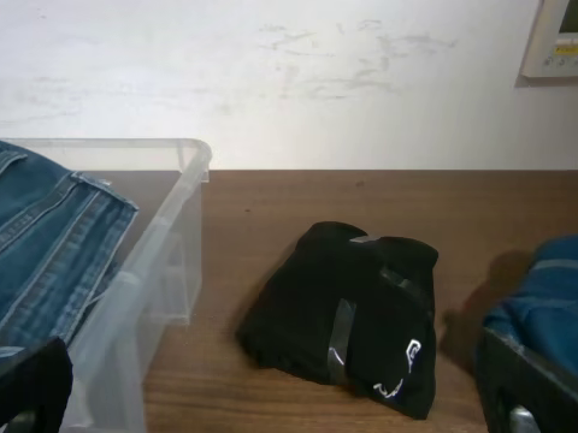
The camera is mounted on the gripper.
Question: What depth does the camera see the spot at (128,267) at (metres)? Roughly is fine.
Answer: The camera is 0.19 m from the spot at (128,267).

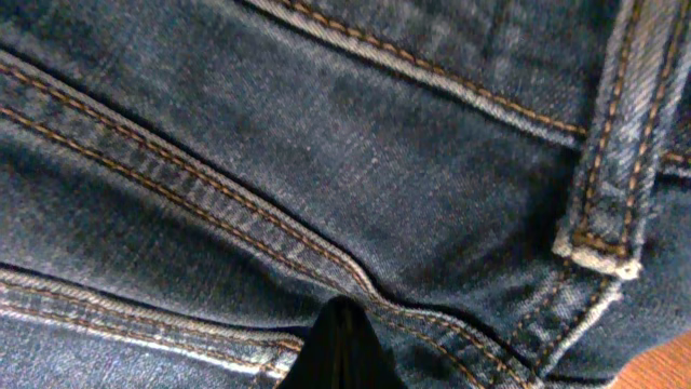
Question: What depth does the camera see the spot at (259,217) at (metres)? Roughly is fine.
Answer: The camera is 0.09 m from the spot at (259,217).

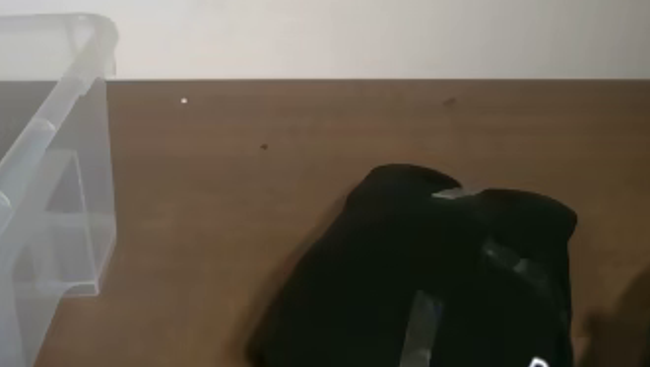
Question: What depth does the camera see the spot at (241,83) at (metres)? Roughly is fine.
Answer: The camera is 0.62 m from the spot at (241,83).

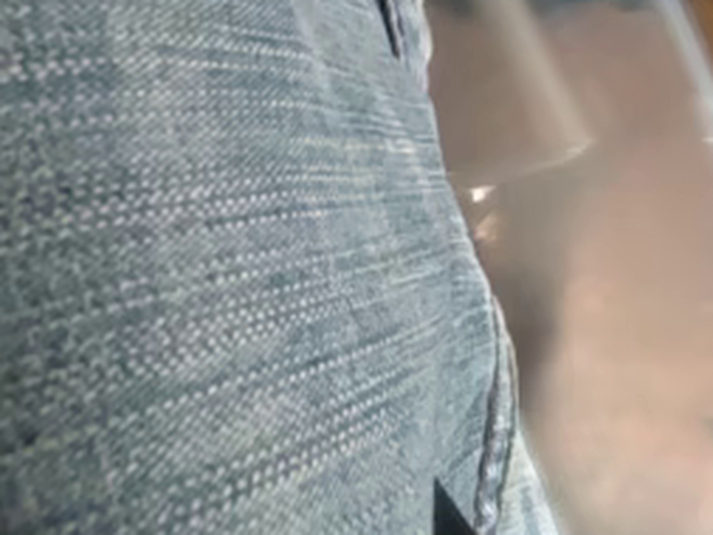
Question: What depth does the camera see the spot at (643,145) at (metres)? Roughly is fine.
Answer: The camera is 0.45 m from the spot at (643,145).

